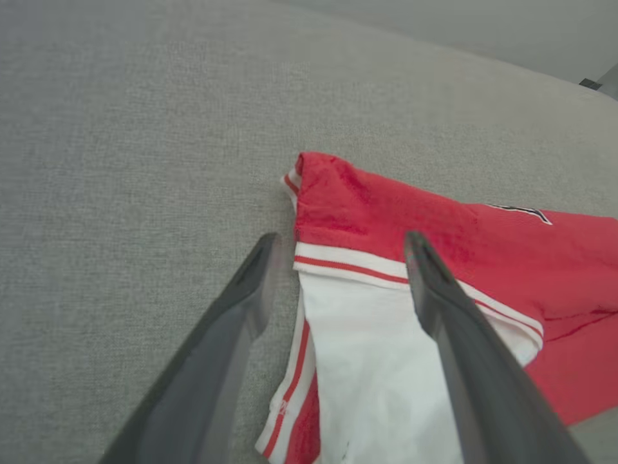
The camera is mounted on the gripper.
**Question:** Compute the depth of pixel (597,138) in camera coordinates. Use mm.
**Answer:** 369mm

**Question:** How far is it from the white sleeve near (370,361) over to pixel (537,201)? Use mm.
**Answer:** 227mm

**Question:** In this picture, how far from the camera is the white sleeve near (370,361)? Use mm.
**Answer:** 160mm

**Question:** From where this photo was taken, how far away is pixel (82,434)? Use mm.
**Answer:** 141mm

**Question:** Range to pixel (239,314)? Use mm.
**Answer:** 75mm

**Question:** Looking at this photo, what's the depth of pixel (574,224)? Use mm.
**Answer:** 244mm

